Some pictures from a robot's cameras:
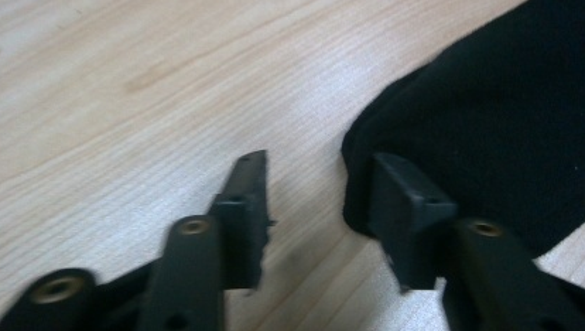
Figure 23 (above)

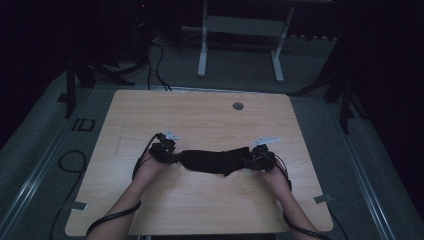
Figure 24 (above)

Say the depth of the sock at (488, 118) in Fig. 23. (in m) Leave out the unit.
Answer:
0.116
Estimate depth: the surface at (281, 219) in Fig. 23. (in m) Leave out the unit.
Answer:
0.113
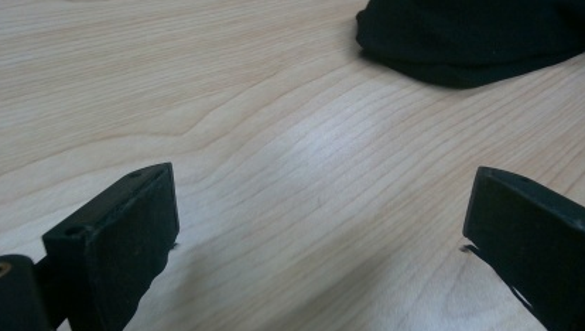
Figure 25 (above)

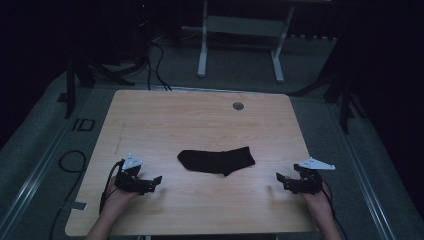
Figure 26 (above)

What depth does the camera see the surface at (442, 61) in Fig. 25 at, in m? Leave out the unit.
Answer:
0.165
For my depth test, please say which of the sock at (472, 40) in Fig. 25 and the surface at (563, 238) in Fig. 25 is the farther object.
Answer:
sock at (472, 40) in Fig. 25
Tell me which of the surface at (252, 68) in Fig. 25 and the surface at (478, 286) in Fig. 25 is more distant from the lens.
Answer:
surface at (252, 68) in Fig. 25
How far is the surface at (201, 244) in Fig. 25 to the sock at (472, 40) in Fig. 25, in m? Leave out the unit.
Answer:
0.183
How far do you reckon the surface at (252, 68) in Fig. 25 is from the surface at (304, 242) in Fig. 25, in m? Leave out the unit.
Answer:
0.095
